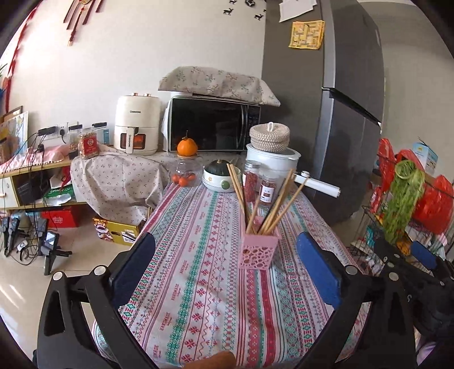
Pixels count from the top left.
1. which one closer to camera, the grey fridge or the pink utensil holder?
the pink utensil holder
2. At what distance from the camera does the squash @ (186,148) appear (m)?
0.657 m
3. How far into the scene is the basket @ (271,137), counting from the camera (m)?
0.600 m
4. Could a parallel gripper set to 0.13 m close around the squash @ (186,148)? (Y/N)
Y
